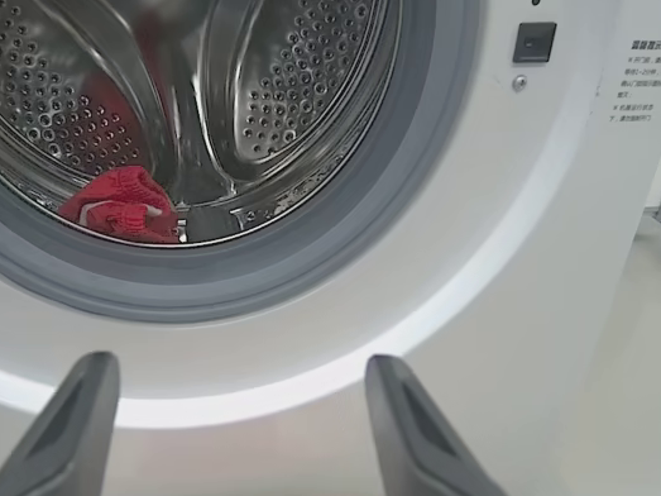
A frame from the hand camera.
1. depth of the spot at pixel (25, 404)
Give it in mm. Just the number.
366
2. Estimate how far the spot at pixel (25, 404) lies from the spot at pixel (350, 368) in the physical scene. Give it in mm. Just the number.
211
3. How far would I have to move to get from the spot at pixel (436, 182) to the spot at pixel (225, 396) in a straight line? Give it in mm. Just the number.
196
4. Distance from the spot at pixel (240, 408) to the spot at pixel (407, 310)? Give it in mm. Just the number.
129
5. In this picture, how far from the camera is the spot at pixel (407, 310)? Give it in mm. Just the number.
415
